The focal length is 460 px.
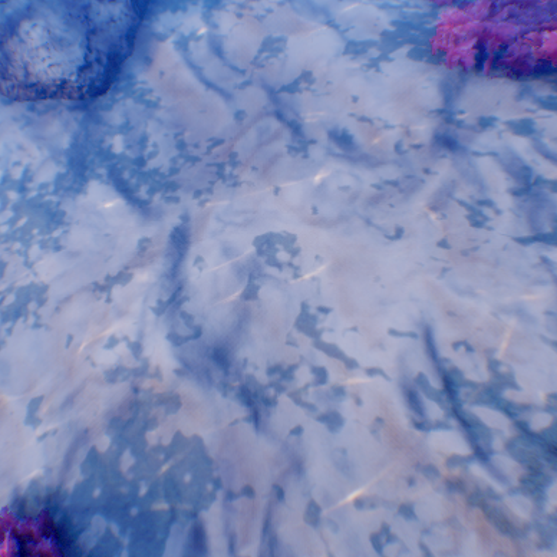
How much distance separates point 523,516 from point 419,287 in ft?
4.88

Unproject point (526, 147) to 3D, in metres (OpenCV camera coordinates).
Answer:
(2.09, -1.13, 3.92)

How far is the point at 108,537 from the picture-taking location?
316cm

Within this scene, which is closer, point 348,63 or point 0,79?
point 348,63

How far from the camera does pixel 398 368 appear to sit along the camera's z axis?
3.24m

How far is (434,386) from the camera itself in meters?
3.12

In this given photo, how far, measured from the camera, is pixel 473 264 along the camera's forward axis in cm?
347

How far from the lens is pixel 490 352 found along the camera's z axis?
124 inches

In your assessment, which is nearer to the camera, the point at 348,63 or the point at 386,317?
the point at 386,317

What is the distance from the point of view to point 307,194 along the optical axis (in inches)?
166

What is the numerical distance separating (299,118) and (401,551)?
12.6 ft

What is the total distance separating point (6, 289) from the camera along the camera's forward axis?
15.0 feet

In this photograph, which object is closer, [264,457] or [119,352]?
[264,457]

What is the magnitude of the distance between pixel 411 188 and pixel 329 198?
2.31ft

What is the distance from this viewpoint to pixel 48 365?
3987mm

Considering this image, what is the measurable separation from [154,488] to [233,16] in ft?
18.2

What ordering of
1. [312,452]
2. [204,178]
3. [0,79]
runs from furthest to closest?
[0,79], [204,178], [312,452]

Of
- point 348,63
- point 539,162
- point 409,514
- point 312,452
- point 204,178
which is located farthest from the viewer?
point 348,63

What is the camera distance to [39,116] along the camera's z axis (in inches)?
222

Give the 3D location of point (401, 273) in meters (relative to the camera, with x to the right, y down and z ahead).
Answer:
(0.93, -0.06, 3.58)

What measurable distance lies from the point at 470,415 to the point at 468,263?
3.63 ft

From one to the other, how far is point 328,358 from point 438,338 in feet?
2.54

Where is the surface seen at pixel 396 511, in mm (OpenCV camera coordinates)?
(681, 1341, 2839)
